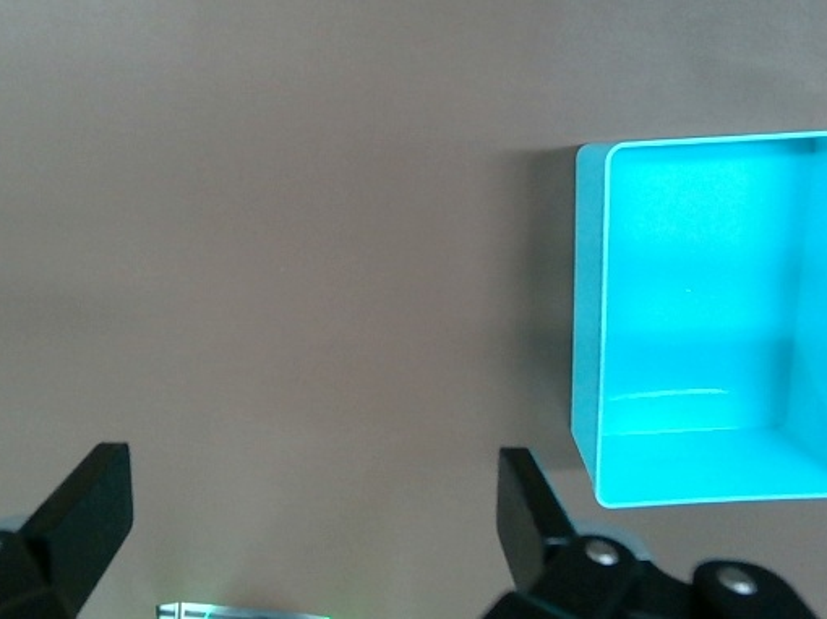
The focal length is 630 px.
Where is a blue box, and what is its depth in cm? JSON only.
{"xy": [724, 384], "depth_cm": 63.1}
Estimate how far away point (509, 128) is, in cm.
57.5
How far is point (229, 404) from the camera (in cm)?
64.1
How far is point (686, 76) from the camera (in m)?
0.564
